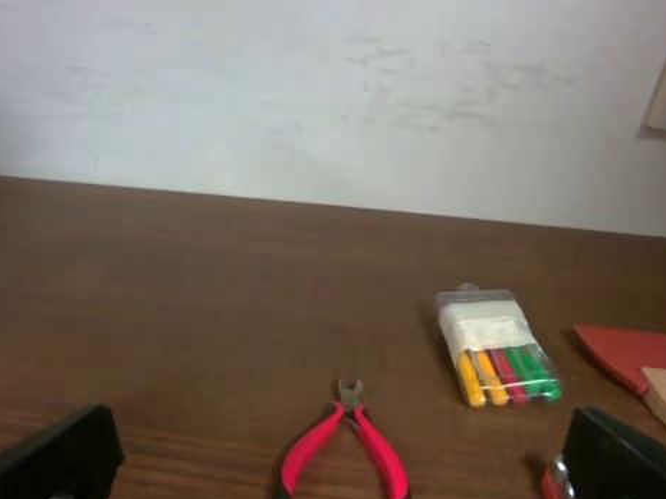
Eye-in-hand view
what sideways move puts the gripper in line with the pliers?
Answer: 7 mm to the right.
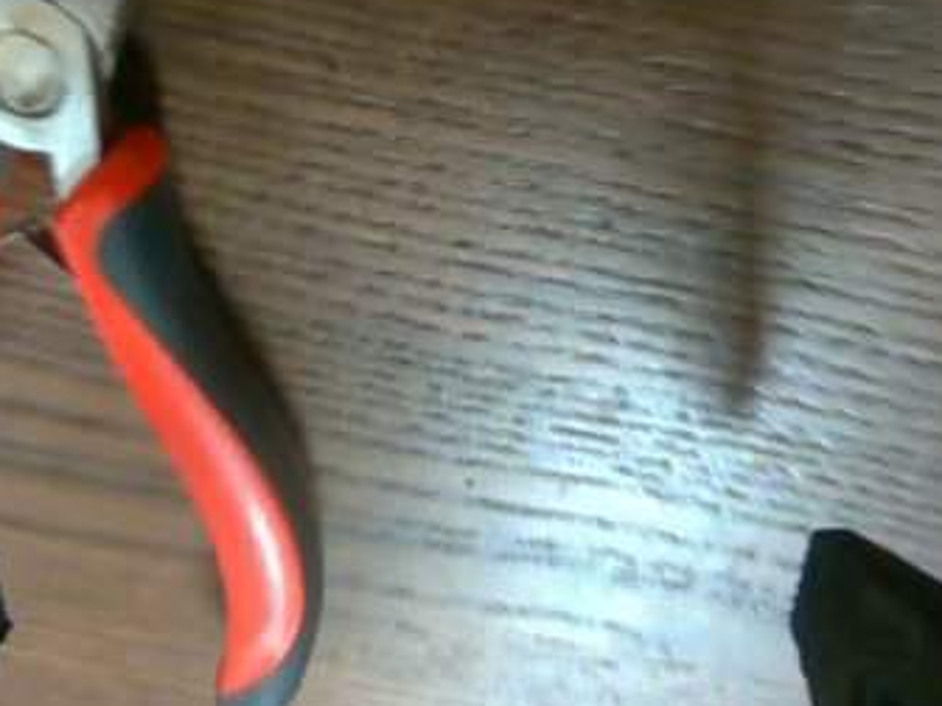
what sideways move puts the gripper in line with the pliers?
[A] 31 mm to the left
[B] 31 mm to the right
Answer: [A] 31 mm to the left
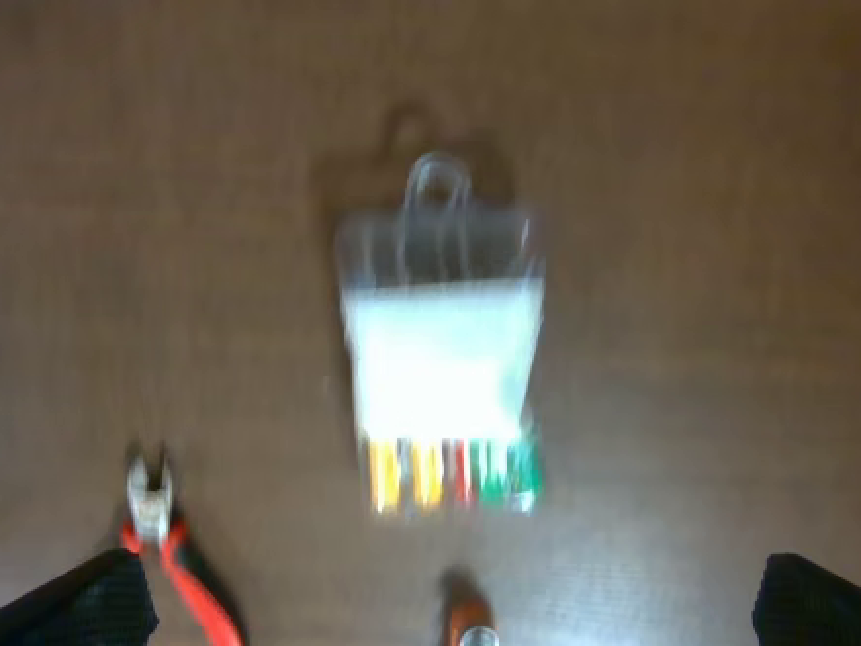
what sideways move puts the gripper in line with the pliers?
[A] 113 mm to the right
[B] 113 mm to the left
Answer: [B] 113 mm to the left
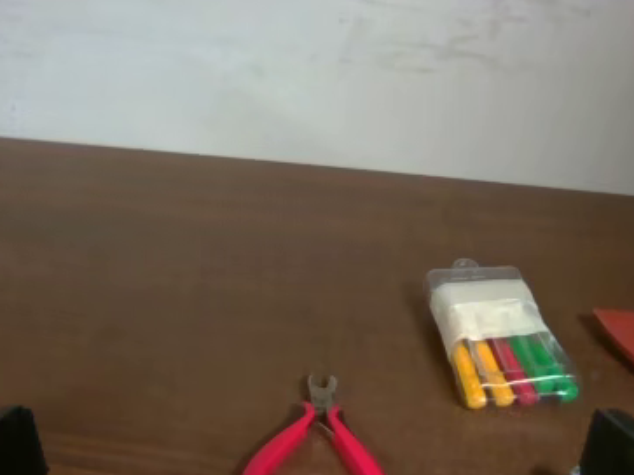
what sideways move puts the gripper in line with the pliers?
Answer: 7 mm to the right.
